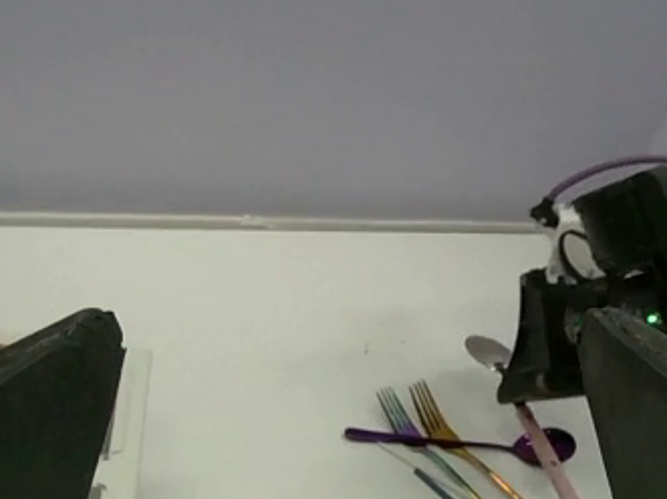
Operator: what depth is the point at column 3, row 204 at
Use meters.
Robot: Roughly 0.779 meters.
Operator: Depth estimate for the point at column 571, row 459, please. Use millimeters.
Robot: Roughly 691 millimeters.
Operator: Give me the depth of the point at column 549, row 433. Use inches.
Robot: Roughly 27.0 inches.
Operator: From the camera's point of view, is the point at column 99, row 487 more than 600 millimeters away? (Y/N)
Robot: N.
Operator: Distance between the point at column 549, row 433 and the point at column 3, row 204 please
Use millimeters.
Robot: Roughly 557 millimeters.
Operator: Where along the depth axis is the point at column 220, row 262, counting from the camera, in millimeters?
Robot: Roughly 789 millimeters.
